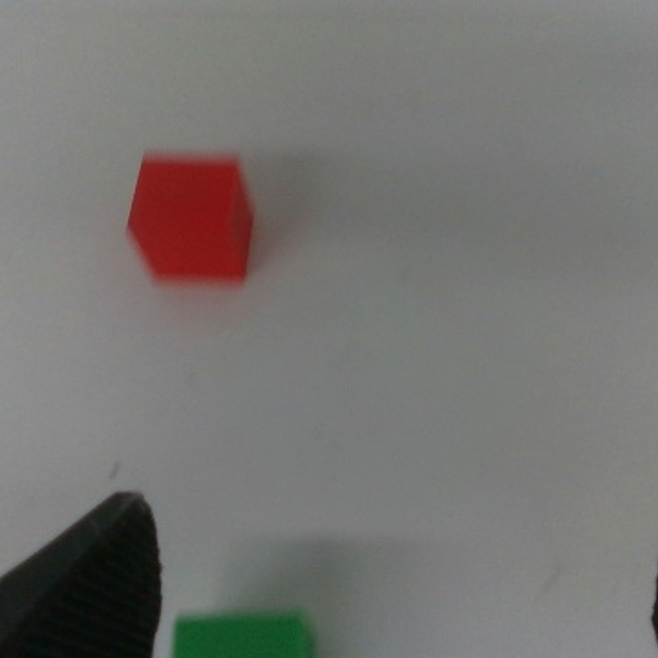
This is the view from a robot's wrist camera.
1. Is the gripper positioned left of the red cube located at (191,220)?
no
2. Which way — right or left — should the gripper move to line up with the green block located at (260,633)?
left
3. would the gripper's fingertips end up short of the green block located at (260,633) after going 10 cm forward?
yes
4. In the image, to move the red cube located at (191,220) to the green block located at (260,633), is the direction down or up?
down
